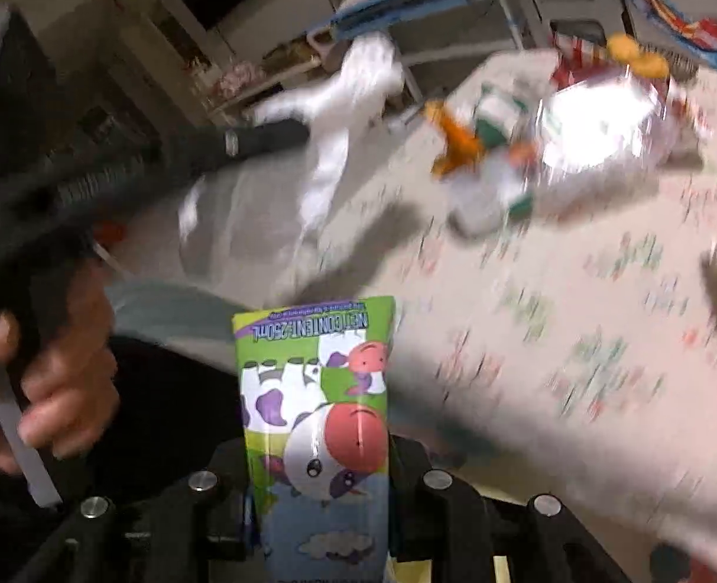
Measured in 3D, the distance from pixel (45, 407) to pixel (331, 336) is 125 millimetres.
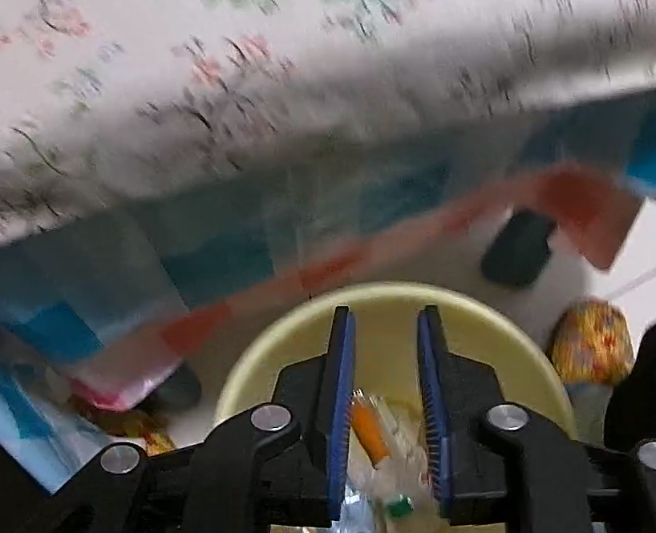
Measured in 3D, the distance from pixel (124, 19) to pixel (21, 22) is 61 millimetres.
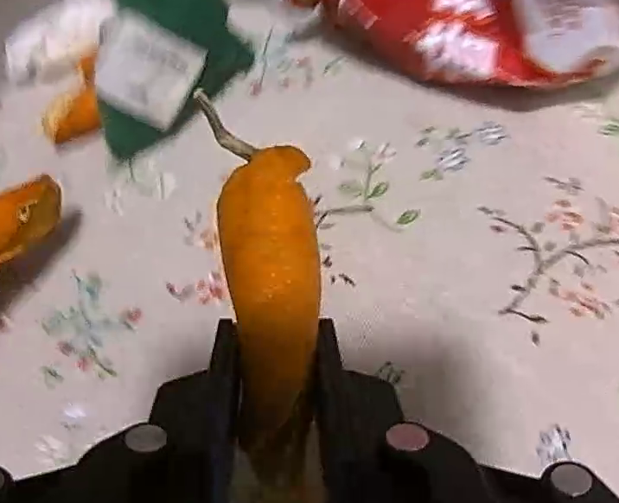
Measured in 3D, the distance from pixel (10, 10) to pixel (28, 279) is 1422 millimetres.
